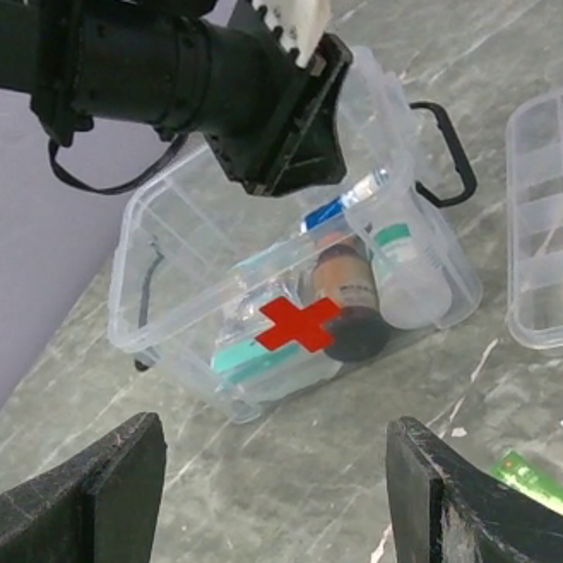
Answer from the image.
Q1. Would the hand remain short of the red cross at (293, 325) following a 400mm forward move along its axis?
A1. no

